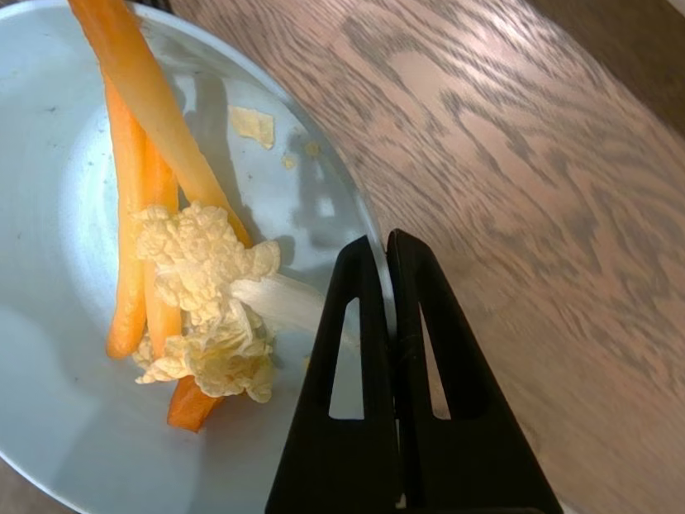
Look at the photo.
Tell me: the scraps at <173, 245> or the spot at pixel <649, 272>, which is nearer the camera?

Going with the scraps at <173, 245>.

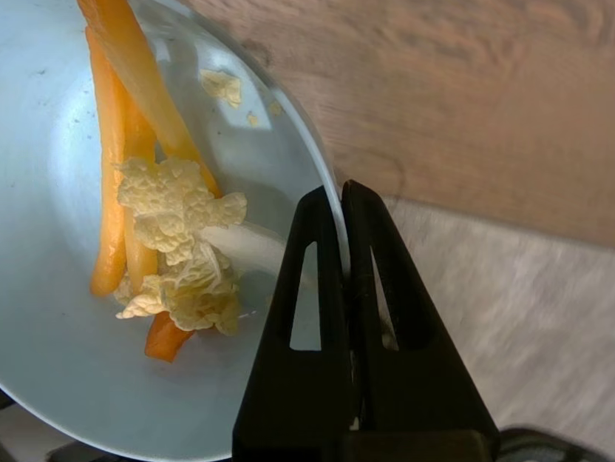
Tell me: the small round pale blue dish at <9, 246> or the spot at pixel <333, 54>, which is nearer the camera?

Going with the small round pale blue dish at <9, 246>.

